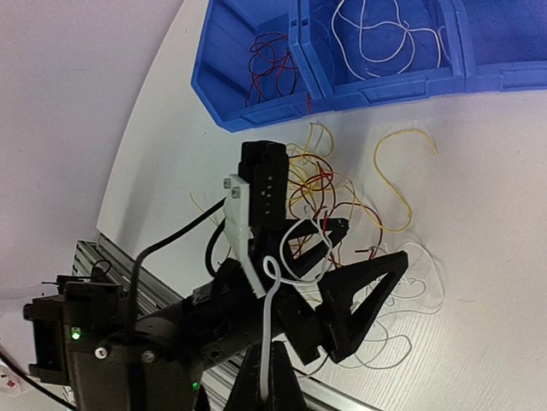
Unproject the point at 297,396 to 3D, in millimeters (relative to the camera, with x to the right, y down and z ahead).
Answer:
(7, 47, 61)

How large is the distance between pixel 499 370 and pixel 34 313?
41.5 cm

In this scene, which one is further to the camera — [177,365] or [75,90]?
[75,90]

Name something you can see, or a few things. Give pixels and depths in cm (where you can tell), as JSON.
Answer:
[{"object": "white cable", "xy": [267, 330]}, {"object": "blue bin", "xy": [342, 86], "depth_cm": 29.0}]

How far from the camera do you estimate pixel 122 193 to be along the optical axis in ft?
1.93

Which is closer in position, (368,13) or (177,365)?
(177,365)

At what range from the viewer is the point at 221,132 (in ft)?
1.48

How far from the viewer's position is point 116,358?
4.27 inches

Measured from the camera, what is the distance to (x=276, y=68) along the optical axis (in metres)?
0.41

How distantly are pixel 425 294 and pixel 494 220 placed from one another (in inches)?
4.12

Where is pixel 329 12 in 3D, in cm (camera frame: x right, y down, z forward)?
(8.2, -25.5, 32.5)

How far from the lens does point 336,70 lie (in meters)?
0.31

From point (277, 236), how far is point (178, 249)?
0.31 m

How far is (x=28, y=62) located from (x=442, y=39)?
2.292 ft

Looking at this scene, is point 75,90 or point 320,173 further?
point 75,90

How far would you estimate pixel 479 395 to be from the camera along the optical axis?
205mm

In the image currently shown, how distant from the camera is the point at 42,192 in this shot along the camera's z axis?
0.51 metres

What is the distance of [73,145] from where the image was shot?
54.6 centimetres
